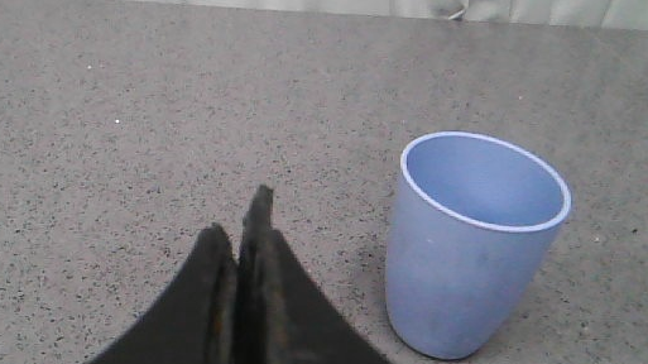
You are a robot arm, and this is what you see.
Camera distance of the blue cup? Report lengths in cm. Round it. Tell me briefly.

Maybe 29 centimeters.

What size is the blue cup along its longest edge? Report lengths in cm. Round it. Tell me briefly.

close to 12 centimeters

